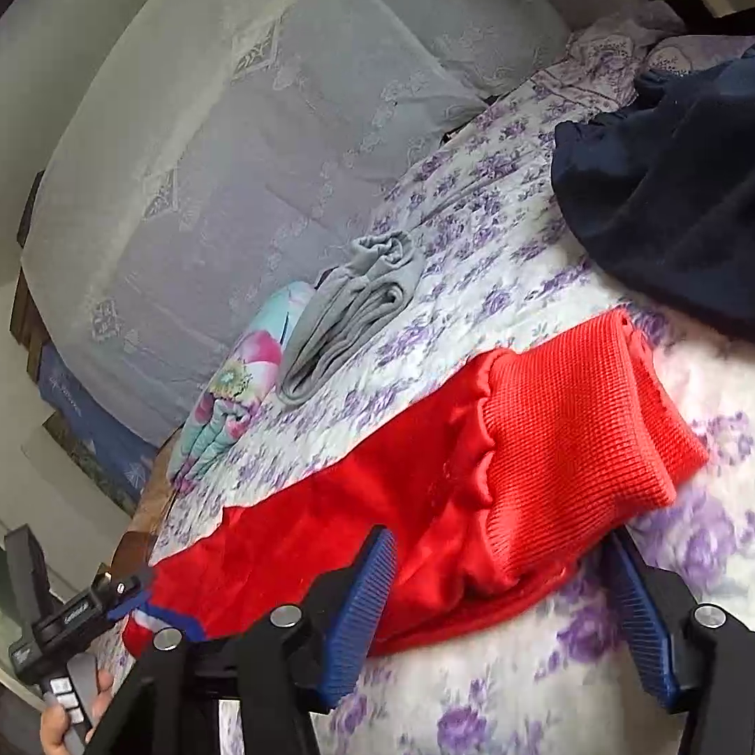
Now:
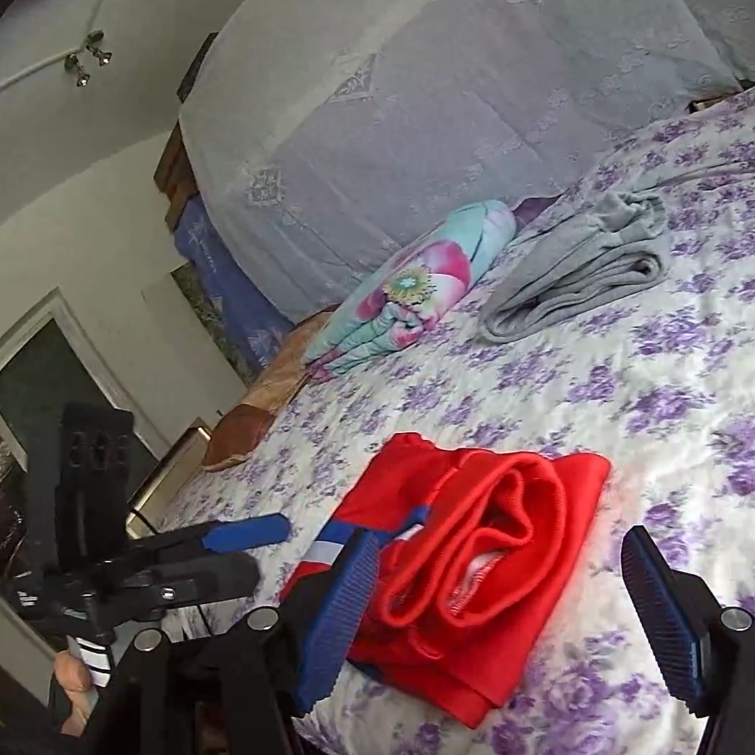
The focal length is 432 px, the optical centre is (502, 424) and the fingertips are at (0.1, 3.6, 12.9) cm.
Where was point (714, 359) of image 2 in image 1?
[430, 347]
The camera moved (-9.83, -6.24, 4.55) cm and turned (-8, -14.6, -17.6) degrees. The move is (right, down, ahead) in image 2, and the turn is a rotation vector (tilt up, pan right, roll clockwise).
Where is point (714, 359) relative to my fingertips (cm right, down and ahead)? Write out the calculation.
In image 1: (430, 347)
Lens distortion: too large to triangulate
Depth by eye ~ 27.9 cm
Right of the camera ~ 15.2 cm
Down from the camera ~ -4.6 cm
From the fingertips = (right, down, depth) - fingertips = (15.2, -4.6, 27.9) - (0.1, 3.6, 12.9) = (15.1, -8.2, 15.0) cm
Would closing now pinch that exact spot? no
